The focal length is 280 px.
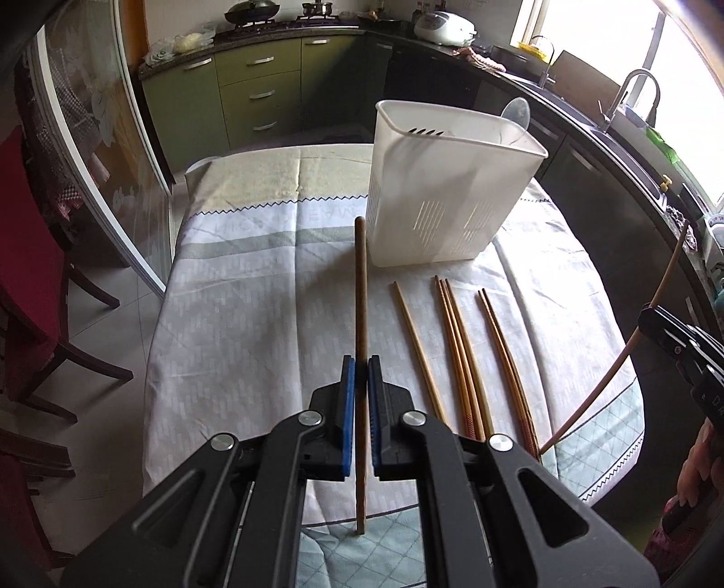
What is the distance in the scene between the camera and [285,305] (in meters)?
0.26

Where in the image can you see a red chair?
(27, 281)

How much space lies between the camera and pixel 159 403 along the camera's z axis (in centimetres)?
19.8

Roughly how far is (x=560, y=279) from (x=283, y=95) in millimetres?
1665

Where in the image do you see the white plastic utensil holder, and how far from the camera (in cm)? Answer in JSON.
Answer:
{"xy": [448, 195], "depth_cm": 20.7}

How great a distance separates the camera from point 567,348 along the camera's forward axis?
264 millimetres

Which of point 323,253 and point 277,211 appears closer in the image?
point 323,253

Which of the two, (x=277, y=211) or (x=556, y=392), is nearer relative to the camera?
(x=556, y=392)

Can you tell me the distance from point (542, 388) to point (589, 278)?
0.735ft

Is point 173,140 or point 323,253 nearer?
point 323,253

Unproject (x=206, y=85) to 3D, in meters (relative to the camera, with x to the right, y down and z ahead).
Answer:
(-0.803, -1.105, 0.970)

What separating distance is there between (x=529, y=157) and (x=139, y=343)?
131.9 cm

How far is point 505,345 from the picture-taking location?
0.26 m

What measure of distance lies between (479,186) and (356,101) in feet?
5.88

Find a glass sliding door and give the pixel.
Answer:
(91,149)

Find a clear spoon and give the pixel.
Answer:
(516, 113)

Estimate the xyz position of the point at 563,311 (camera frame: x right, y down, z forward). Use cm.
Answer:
(26.3, 2.0, 29.0)

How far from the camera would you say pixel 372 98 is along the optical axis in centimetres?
139.3

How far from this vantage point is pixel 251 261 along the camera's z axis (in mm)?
284

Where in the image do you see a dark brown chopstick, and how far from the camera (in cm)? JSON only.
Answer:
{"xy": [361, 290], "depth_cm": 13.6}

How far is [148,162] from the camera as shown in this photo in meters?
0.94

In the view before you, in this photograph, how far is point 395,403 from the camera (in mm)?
90
